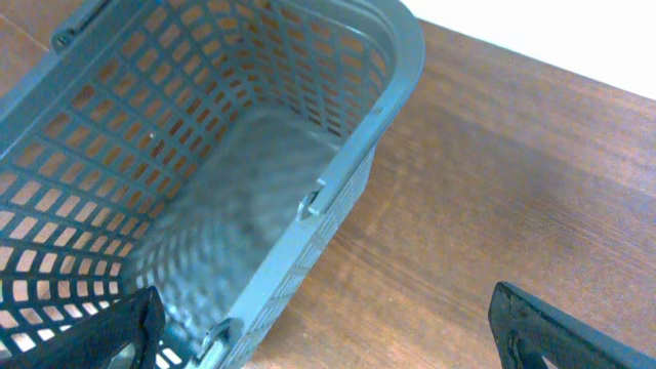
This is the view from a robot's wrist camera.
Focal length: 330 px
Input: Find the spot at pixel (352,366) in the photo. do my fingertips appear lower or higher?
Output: Higher.
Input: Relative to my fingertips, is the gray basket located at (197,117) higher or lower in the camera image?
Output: Higher.
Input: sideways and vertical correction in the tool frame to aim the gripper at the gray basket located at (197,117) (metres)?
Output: Left 0.183 m, down 0.045 m.
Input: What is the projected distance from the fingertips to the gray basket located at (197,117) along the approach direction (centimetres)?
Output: 38.4 cm.
